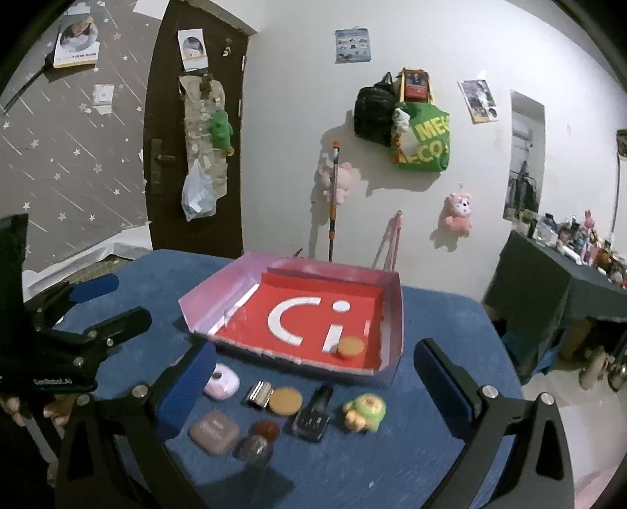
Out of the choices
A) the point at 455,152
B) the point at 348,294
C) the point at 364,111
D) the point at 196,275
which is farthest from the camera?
the point at 455,152

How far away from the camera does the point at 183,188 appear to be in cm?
101.6

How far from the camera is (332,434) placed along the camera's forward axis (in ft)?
0.718

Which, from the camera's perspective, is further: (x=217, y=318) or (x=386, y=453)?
(x=217, y=318)

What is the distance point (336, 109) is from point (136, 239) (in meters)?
1.248

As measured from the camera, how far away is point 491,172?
1.049 metres

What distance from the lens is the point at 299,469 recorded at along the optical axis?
179mm

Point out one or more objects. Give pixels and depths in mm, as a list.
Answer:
- dark nail-polish bottle (314,415): 224 mm
- yellow-green turtle toy (365,412): 214 mm

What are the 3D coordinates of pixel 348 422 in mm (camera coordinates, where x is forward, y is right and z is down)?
(213, 36, 157)

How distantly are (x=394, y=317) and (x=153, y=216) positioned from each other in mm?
1048

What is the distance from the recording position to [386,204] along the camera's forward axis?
52.77 inches

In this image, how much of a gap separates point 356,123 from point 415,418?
1.313 metres

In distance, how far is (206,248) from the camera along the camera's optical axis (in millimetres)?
1338

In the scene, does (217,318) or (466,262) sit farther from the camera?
(466,262)

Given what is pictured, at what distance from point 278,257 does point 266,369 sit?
0.250 metres

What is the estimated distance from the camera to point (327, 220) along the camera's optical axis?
1.491m

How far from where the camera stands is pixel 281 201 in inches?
60.03

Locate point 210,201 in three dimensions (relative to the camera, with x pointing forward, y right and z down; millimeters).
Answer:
(1113, -530, -359)
